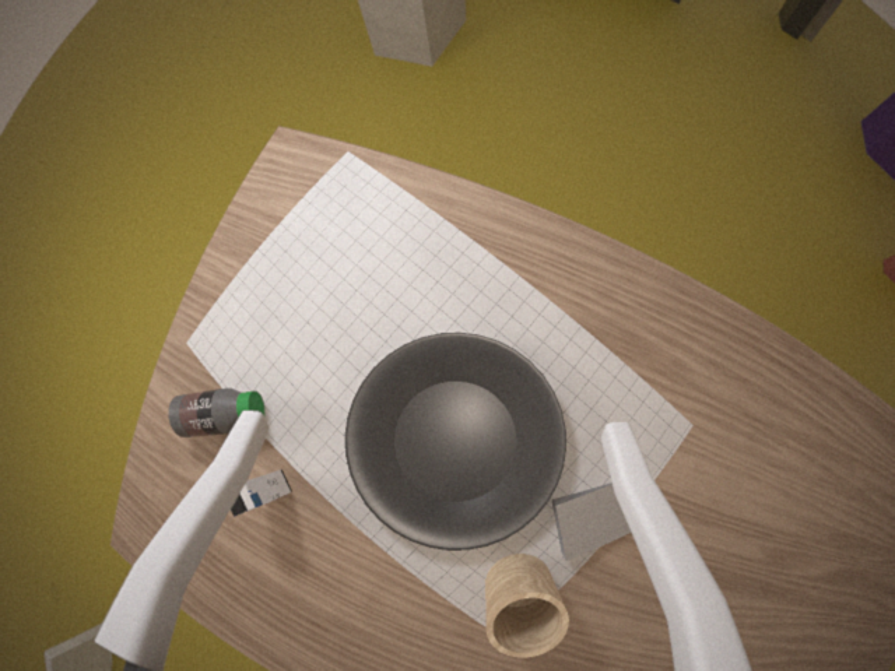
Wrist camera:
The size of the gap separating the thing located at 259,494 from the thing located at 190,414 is 4.5 cm.
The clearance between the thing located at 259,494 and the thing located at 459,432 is 6.8 cm.
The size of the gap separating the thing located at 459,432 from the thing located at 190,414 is 8.2 cm.
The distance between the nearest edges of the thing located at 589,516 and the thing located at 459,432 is 0.7 cm.
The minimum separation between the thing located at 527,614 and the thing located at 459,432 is 2.3 cm.
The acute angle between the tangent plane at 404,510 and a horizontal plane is 23°.
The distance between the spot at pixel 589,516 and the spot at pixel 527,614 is 10.2 cm.
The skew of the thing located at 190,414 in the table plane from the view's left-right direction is 9°.
